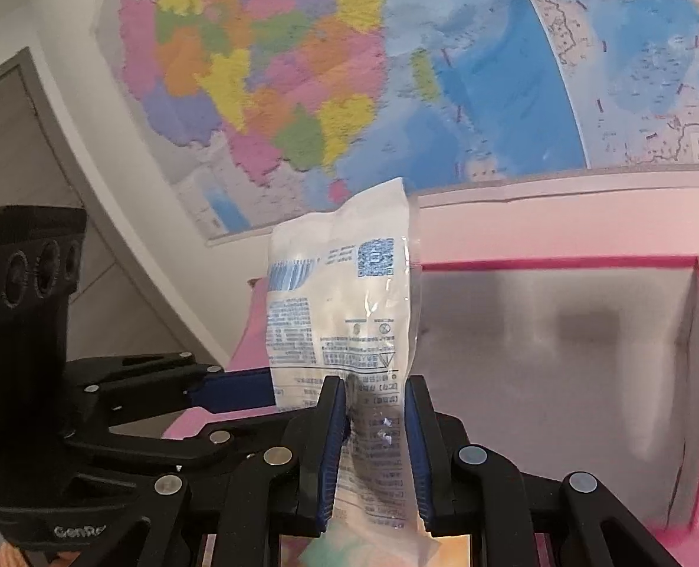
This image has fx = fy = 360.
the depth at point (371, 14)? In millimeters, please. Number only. 238
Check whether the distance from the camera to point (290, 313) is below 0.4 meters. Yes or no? Yes.
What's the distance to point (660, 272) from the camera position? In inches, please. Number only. 7.1
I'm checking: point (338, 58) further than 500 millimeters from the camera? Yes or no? No.
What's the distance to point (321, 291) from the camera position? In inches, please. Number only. 5.7
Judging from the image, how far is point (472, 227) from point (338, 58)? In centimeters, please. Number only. 20.5
